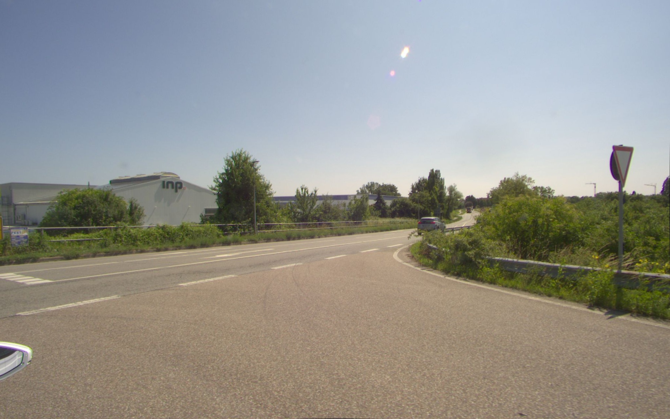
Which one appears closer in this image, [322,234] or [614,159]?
[614,159]

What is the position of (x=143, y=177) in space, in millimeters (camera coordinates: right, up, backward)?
(-32893, 6350, -58670)

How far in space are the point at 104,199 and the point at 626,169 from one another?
33777 millimetres

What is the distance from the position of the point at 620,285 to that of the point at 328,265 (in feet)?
23.8

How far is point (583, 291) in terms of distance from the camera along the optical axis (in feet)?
20.2

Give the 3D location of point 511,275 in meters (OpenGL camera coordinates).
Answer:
(4.01, -1.31, -7.80)

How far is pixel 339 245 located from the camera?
1988 centimetres

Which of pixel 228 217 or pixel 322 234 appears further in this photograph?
pixel 322 234

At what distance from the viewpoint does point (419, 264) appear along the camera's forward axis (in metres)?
11.1

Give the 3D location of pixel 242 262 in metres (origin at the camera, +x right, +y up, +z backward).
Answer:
(-3.26, -1.57, -11.96)

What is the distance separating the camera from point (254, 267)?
10.7 m

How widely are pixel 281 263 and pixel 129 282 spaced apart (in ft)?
15.4

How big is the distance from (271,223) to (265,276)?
75.1ft

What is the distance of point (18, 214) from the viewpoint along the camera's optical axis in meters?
52.7

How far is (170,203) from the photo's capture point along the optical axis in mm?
55929

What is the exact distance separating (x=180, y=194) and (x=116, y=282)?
5365cm

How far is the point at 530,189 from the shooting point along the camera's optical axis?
5616cm

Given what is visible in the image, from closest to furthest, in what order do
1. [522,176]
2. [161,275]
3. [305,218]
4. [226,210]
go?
[161,275]
[226,210]
[305,218]
[522,176]

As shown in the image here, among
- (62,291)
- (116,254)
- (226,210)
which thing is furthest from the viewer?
(226,210)

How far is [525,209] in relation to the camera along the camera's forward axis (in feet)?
45.7

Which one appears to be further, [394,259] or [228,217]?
[228,217]

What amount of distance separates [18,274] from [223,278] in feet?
20.7

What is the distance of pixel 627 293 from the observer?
5603mm
